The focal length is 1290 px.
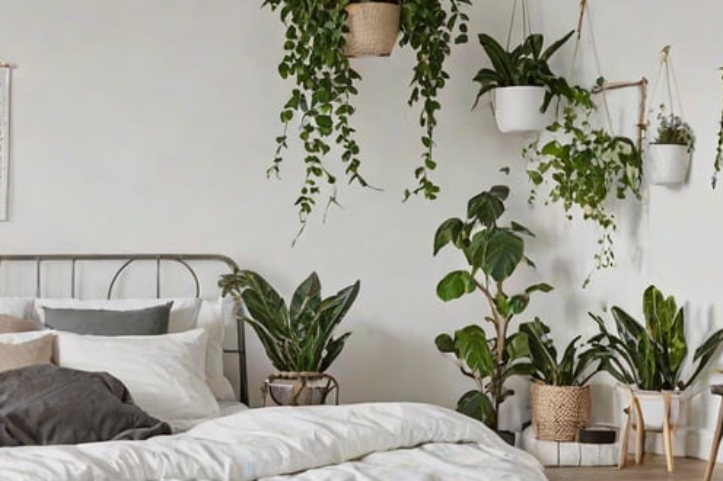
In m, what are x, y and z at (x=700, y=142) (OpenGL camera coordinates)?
(1.57, 0.46, -5.97)

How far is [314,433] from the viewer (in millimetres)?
3738

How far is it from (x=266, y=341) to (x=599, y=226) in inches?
72.5

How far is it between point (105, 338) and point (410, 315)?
1.99 meters

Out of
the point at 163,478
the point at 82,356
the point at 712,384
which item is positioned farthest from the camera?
the point at 712,384

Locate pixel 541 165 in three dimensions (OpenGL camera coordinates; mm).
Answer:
(869, 362, -6207)

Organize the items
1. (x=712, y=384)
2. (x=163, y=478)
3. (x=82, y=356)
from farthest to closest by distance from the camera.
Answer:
(x=712, y=384) > (x=82, y=356) > (x=163, y=478)

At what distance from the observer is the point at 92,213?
6.08 metres

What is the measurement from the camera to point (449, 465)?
12.2 ft

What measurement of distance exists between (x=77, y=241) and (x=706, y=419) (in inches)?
120

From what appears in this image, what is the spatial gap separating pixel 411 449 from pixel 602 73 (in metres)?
3.20

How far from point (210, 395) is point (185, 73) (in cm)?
186

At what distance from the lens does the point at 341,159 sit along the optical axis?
6320mm

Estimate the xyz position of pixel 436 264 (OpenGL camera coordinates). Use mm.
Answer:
(388, -124, -6646)

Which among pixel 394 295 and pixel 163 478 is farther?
pixel 394 295

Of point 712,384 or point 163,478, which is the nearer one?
point 163,478

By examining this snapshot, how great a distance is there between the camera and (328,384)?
575cm

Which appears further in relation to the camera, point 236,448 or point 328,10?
point 328,10

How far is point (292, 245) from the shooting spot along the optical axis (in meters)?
6.40

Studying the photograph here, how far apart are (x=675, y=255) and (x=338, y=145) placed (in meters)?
1.74

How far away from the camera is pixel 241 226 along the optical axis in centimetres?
632

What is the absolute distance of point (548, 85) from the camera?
6452 millimetres

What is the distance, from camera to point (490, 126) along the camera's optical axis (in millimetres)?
6778
